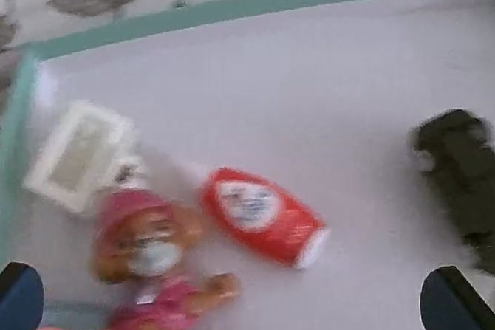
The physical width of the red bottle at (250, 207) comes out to 0.03 metres.
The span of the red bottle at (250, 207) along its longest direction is 0.06 metres.
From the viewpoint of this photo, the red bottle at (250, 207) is 0.18 metres away.
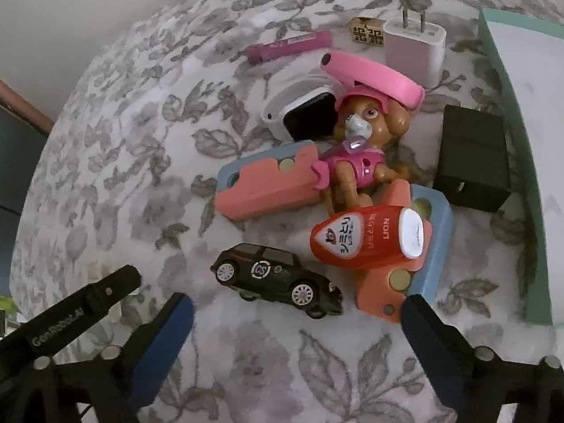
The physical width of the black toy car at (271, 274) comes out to 0.03 metres.
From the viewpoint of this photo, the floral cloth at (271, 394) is 0.14 metres away.
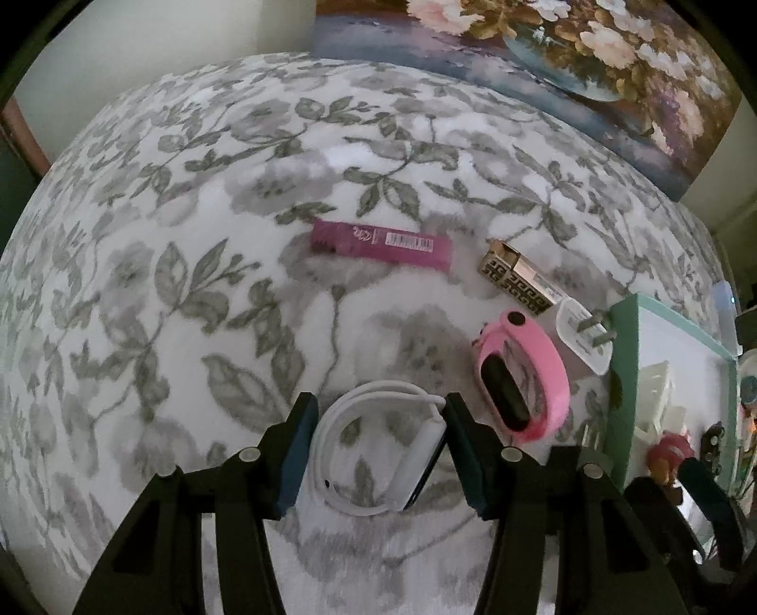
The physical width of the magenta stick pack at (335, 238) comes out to 0.02 metres.
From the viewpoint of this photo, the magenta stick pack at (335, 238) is 0.16 metres away.
